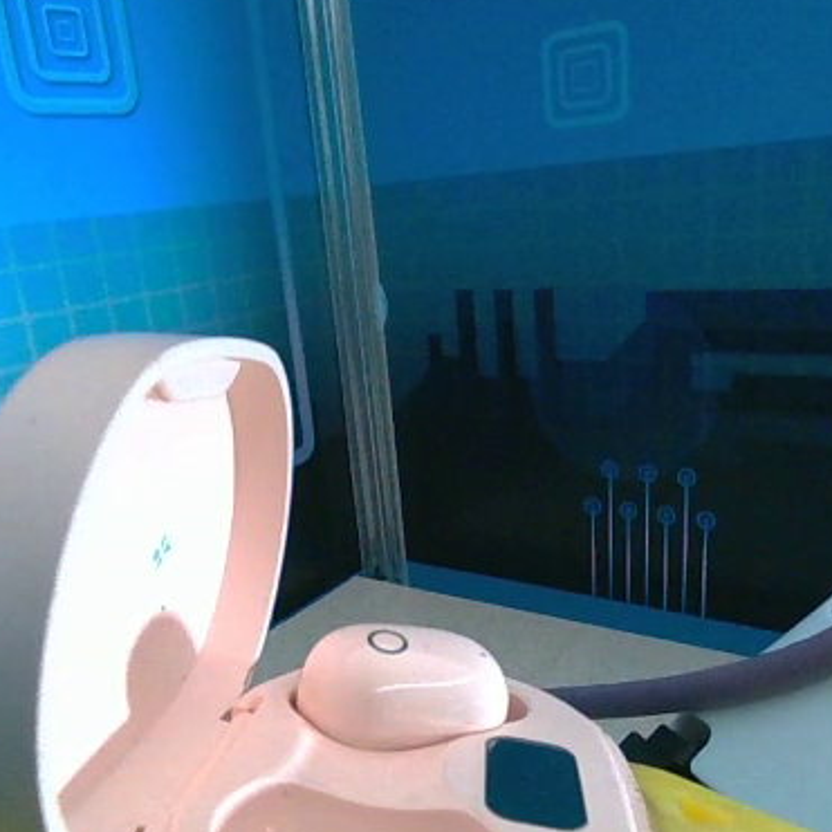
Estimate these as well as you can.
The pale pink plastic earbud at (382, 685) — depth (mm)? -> Roughly 81 mm
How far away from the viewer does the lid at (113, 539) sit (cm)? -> Roughly 7.0 cm
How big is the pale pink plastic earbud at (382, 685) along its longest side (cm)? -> Roughly 2.1 cm
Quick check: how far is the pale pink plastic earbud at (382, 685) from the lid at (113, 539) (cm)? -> Roughly 2.8 cm
